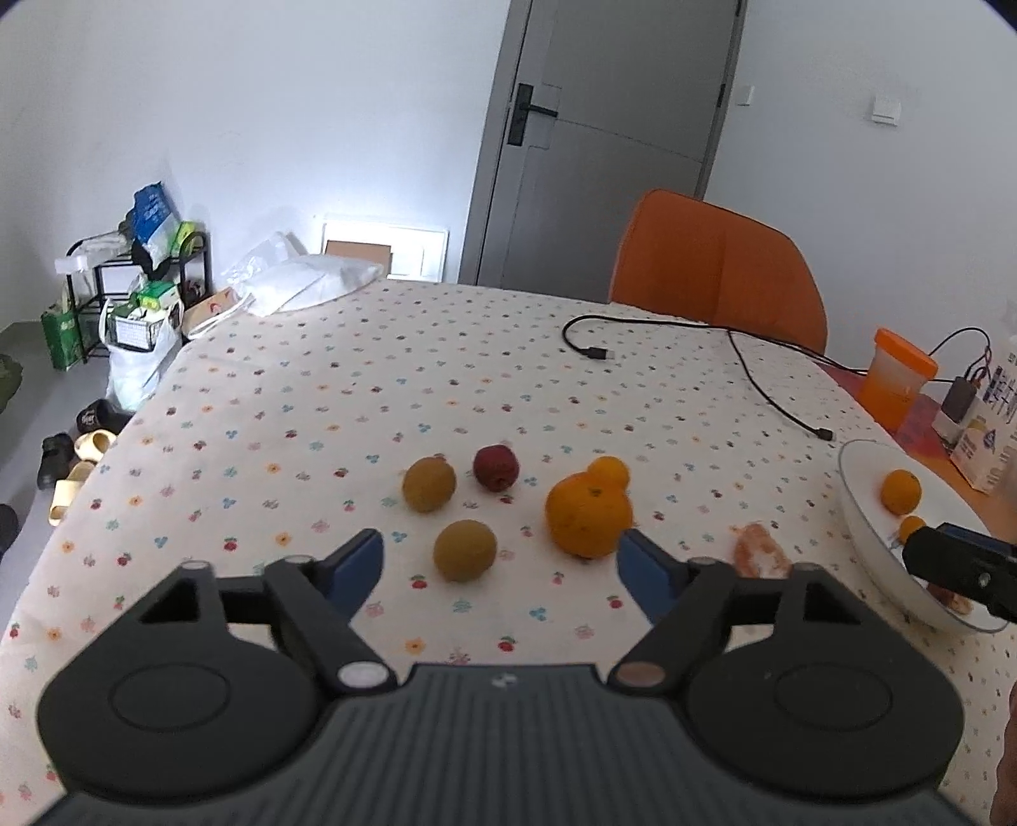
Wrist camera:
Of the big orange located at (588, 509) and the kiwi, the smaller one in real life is the kiwi.
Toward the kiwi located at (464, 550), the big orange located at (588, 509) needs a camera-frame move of 5.4 centimeters left, 1.4 centimeters down and 1.8 centimeters back.
